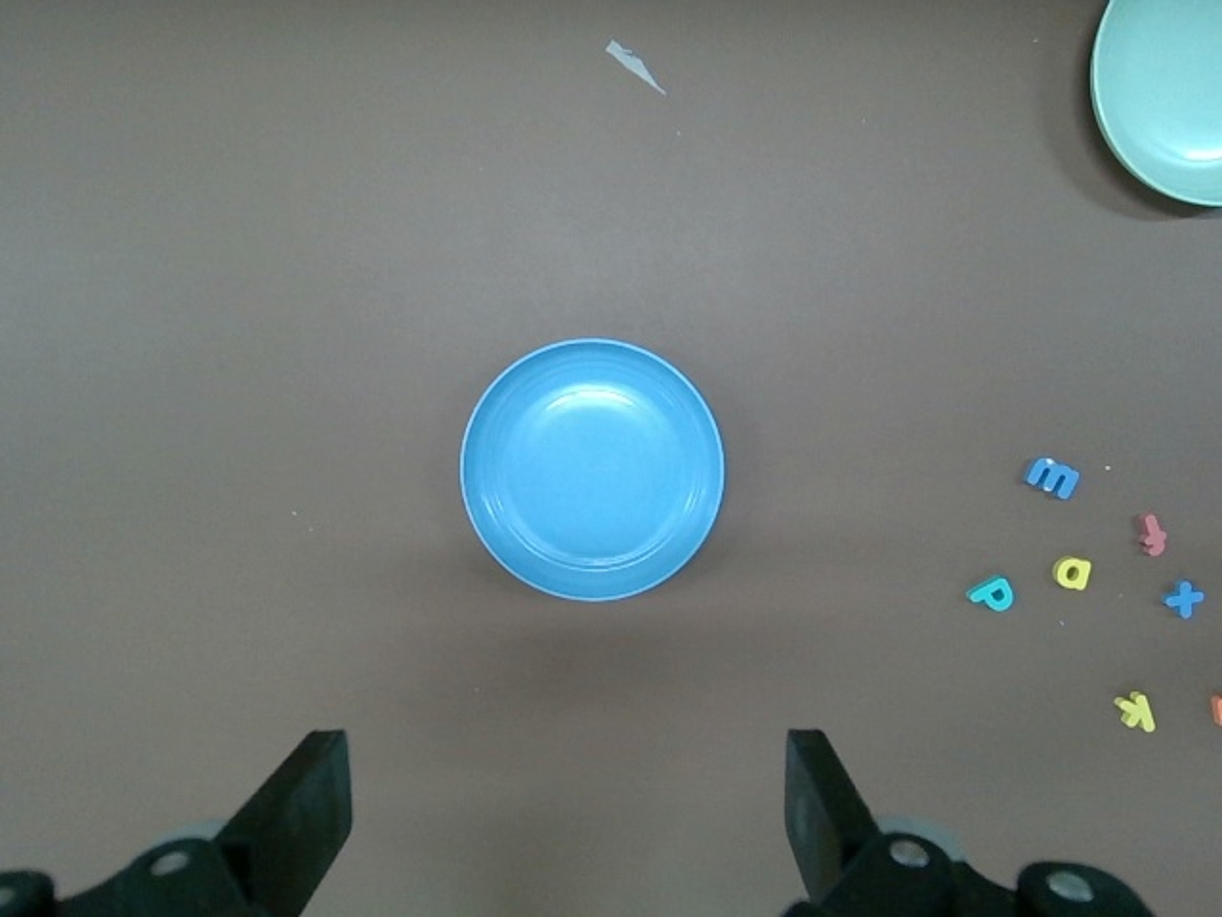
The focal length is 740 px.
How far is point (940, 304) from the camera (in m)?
0.56
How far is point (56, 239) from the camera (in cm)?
56.2
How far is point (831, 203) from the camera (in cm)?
55.5
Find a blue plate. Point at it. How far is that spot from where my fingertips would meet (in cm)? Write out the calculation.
Where the fingertips would meet: at (570, 746), depth ~ 16.4 cm
Blue plate: at (592, 472), depth ~ 57.5 cm
Forward = object depth - fingertip depth = 57.5 - 16.4 = 41.1 cm
Right of the fingertips ~ -0.8 cm
Down from the fingertips ~ -5.8 cm
Distance = sqrt(forward**2 + right**2 + down**2) = sqrt(41.1**2 + (-0.8)**2 + (-5.8)**2) = 41.5 cm
